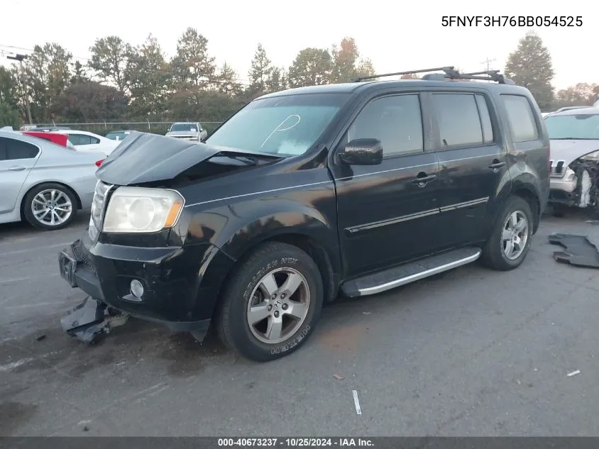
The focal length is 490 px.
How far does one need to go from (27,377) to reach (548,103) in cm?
6387

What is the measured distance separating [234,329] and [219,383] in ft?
1.19

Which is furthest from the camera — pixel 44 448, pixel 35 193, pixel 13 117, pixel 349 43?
pixel 349 43

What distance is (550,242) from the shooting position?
21.8 ft

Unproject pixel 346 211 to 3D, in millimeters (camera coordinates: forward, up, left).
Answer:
(3750, 97, -360)

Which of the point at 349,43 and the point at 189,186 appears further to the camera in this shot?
the point at 349,43

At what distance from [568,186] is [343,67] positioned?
58304mm

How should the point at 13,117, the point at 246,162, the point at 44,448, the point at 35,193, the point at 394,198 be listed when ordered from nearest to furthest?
the point at 44,448 < the point at 246,162 < the point at 394,198 < the point at 35,193 < the point at 13,117

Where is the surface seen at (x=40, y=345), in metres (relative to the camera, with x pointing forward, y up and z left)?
(3.75, -0.93, 1.98)

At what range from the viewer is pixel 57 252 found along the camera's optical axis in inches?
248

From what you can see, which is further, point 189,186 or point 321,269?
point 321,269

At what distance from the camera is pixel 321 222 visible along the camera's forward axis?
11.8 feet

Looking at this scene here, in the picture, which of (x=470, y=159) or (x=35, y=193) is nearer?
(x=470, y=159)

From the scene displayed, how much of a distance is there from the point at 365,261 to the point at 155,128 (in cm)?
3491

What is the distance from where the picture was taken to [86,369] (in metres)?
3.39

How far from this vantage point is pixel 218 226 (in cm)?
310

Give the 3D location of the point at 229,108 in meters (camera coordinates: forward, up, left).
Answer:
(48.62, 11.44, 6.92)

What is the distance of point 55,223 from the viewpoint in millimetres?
7649

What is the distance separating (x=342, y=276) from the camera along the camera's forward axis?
388 cm

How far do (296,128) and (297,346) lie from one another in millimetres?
1713

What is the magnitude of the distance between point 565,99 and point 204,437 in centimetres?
8014

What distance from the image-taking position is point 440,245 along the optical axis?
4575mm

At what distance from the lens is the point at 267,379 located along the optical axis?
3.28 metres
